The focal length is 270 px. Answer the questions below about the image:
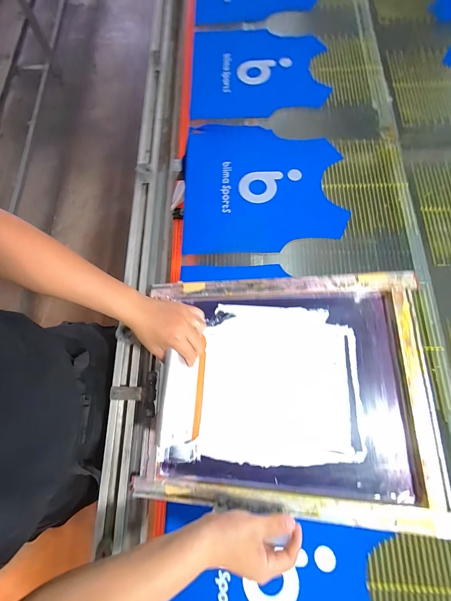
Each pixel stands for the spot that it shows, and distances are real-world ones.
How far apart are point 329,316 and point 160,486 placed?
1.415ft

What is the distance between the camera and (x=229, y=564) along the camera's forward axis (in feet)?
1.07

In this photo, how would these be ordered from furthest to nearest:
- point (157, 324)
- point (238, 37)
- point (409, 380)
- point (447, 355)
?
1. point (238, 37)
2. point (447, 355)
3. point (409, 380)
4. point (157, 324)

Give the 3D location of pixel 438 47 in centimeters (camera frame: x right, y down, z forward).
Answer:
(65.1, -78.1, 91.7)

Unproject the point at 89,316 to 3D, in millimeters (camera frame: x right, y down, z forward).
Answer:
(-340, 40, 634)

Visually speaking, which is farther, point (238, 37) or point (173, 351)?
point (238, 37)

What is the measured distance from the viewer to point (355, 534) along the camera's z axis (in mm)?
465

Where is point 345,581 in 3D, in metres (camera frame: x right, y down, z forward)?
(0.193, 0.463, 0.448)

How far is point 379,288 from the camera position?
515mm

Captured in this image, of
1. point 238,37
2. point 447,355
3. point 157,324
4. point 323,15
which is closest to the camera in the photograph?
point 157,324

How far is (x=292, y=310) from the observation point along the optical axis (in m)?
0.55

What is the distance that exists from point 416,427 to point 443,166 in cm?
68.1

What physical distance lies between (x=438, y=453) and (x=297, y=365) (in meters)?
0.23

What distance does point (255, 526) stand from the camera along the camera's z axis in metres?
0.35

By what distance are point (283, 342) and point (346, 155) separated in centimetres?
53.9

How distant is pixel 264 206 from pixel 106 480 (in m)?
0.67

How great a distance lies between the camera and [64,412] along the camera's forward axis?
340mm

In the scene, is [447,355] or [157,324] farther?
[447,355]

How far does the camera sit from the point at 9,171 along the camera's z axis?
1685mm

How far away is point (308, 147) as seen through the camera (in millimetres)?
737

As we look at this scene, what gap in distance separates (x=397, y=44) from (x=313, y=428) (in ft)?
3.90

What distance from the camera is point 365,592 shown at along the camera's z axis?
447mm
